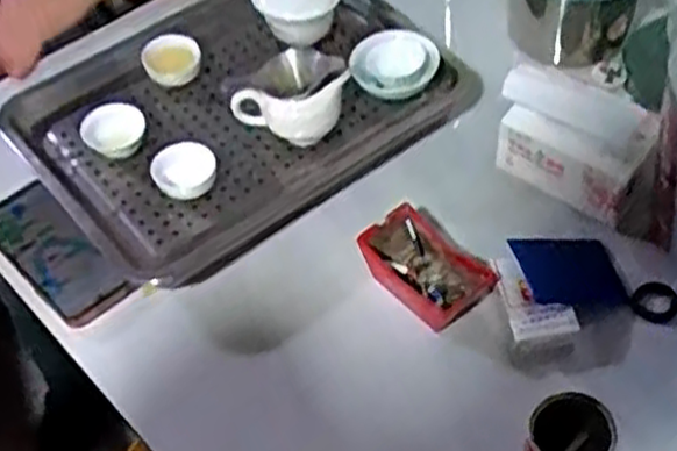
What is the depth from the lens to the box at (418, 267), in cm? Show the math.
Edge pixels: (372, 224), (470, 310)
Physical span across the view ≈ 11.3 cm
Span in pixels = sqrt((470 - 372)^2 + (310 - 224)^2) = 130 px
Focal length ≈ 870 px
Depth = focal length * physical span / span in pixels = 870 * 11.3 / 130 = 75.6 cm
